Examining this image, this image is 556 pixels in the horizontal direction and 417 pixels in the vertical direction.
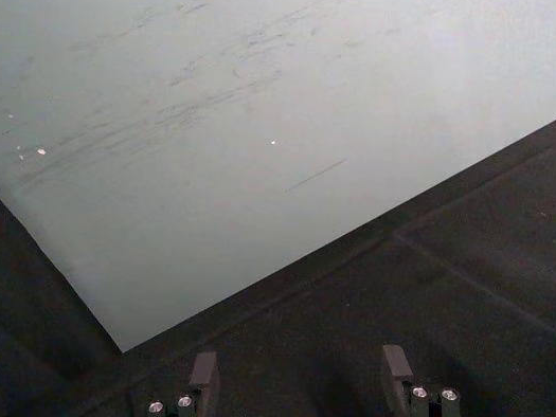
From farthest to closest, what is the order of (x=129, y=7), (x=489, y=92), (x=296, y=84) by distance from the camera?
1. (x=489, y=92)
2. (x=296, y=84)
3. (x=129, y=7)

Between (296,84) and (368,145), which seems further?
(368,145)

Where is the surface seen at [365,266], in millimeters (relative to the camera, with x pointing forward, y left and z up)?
(392, -83, -54)

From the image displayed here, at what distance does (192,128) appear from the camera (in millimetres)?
659

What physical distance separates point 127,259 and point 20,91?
11.65 inches

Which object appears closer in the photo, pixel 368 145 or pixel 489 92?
pixel 368 145

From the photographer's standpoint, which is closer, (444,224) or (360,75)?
(444,224)

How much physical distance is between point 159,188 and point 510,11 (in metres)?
0.735

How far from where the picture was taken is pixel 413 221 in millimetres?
421

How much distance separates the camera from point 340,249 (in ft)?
1.400

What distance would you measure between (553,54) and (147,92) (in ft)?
2.680

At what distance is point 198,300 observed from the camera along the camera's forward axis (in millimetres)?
764

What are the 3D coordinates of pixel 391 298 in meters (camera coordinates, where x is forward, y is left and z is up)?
(0.348, -0.095, -0.075)

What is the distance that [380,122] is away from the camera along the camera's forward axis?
2.508ft

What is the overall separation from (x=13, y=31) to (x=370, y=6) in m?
0.534

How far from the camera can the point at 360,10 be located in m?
0.683

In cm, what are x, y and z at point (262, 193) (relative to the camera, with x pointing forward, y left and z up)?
(73.4, 2.8, 2.7)

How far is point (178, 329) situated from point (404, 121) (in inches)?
22.50

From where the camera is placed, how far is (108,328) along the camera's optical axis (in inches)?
28.63

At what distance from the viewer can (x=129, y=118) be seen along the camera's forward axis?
62.5 centimetres

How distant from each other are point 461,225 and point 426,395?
27.2 cm

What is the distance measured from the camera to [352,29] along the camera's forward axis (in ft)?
2.261

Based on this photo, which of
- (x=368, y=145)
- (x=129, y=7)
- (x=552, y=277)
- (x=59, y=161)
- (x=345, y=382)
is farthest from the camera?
(x=368, y=145)
